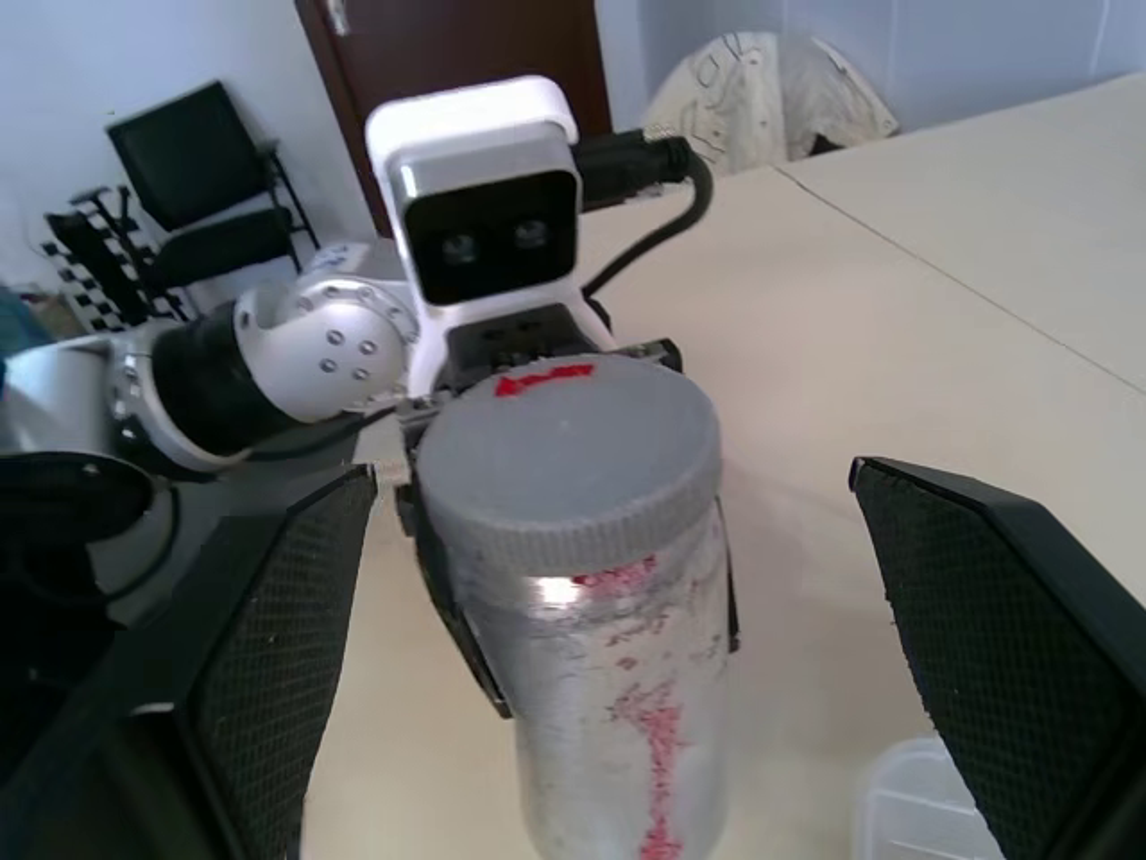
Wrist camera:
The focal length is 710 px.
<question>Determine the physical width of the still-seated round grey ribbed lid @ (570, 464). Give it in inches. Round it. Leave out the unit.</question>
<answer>2</answer>
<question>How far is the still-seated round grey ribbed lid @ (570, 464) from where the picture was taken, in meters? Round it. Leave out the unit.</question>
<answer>0.11</answer>
